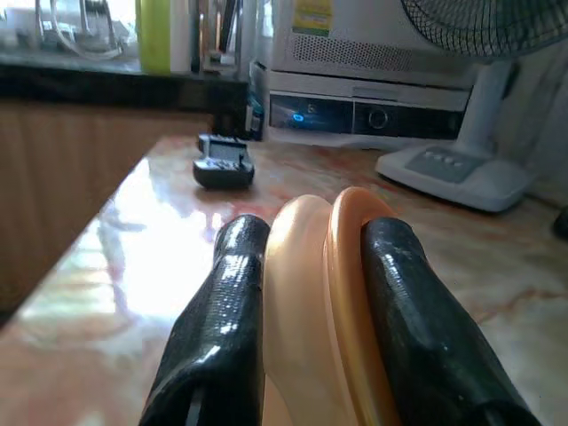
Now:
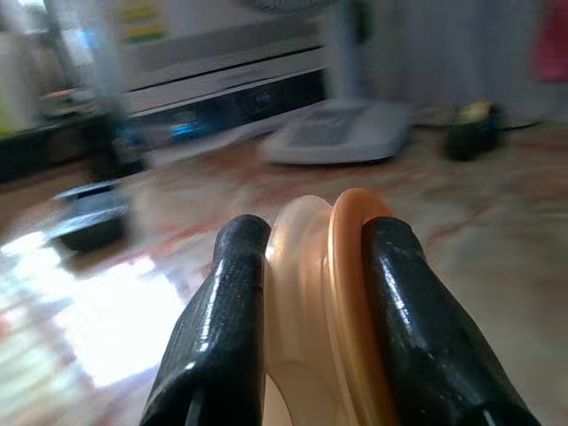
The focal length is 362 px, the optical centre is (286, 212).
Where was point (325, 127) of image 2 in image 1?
[445, 163]
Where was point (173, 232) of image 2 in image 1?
hidden
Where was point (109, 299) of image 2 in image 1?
hidden
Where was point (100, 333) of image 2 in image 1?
hidden
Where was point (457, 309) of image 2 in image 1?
on the gripper
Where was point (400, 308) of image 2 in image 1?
on the gripper
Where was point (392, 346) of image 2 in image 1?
on the gripper
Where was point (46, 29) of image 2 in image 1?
out of view
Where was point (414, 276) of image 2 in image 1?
on the gripper
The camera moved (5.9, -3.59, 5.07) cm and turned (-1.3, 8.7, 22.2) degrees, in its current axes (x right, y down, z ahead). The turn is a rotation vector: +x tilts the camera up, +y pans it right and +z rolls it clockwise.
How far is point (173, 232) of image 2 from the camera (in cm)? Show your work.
Same point in image 1: hidden, so can't triangulate
Estimated depth ≈ 45.6 cm
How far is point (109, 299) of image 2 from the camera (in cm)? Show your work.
Same point in image 1: hidden, so can't triangulate
Estimated depth ≈ 35.1 cm
